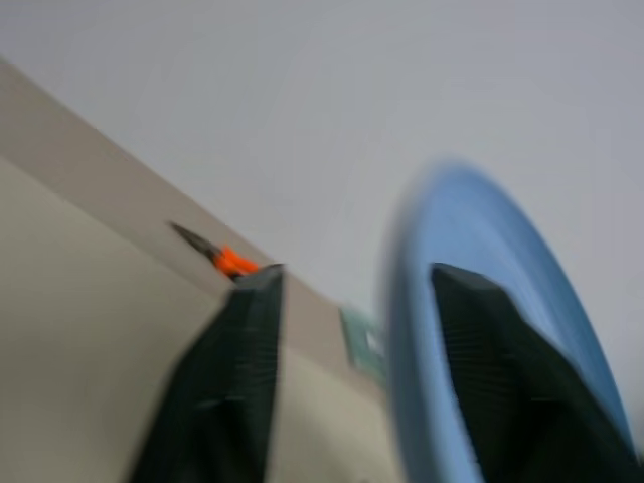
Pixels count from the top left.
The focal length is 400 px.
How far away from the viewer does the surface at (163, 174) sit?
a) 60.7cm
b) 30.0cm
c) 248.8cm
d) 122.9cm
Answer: a) 60.7cm
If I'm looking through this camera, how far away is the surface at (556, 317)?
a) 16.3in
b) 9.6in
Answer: b) 9.6in
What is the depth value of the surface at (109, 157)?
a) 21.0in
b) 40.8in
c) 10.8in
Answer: a) 21.0in
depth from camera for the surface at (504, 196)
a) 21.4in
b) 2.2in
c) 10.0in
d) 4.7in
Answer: c) 10.0in
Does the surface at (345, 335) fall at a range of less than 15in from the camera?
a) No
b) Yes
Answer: a) No
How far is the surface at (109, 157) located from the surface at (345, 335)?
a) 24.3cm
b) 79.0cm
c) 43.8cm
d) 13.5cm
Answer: c) 43.8cm
